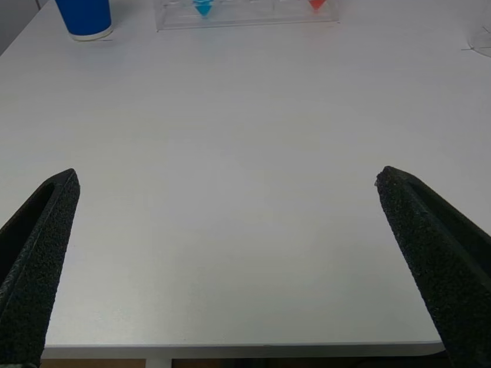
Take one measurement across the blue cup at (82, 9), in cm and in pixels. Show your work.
True size ≈ 6.1 cm
Edges: (60, 12), (109, 6)
Size in pixels = sqrt((109 - 60)^2 + (12 - 6)^2) = 49 px
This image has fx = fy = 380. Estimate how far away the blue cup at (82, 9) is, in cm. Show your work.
Depth = focal length * true size / size in pixels = 380 * 6.1 / 49 = 47.3 cm
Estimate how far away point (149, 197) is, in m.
0.301
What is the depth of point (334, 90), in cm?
39.0
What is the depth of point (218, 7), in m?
0.523
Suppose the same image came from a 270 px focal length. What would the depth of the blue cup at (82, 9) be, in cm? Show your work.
Depth = focal length * true size / size in pixels = 270 * 6.1 / 49 = 33.6 cm
